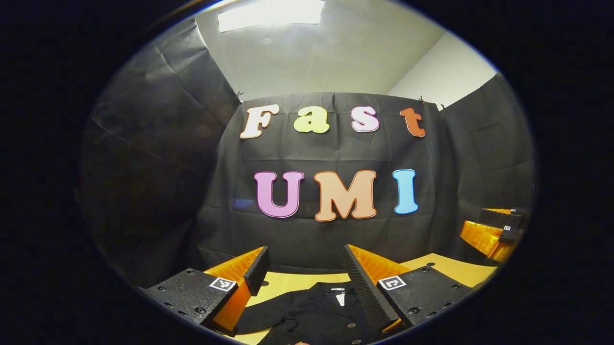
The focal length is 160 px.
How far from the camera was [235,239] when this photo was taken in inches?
30.47

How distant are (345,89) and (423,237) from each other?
214.9cm

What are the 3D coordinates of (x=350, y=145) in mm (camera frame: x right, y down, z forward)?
(248, -186, 829)

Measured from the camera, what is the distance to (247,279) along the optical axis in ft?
0.259

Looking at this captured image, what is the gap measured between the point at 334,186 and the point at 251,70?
2073mm

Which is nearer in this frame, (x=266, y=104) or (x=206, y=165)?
(x=206, y=165)

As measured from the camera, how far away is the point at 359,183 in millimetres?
765

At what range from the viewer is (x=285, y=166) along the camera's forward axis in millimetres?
858

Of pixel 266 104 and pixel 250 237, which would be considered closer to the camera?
pixel 250 237

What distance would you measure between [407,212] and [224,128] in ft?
4.425

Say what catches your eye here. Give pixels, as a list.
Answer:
- wooden table [445, 269]

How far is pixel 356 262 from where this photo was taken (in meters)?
0.103

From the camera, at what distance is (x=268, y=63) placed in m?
1.430

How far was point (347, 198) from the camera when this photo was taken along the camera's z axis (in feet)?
2.501

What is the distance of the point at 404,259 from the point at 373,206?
463 millimetres

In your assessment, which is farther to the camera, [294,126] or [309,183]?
[294,126]

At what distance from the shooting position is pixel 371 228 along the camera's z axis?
717 millimetres

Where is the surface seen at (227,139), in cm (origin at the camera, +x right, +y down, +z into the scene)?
(-56.7, -28.5, 95.9)
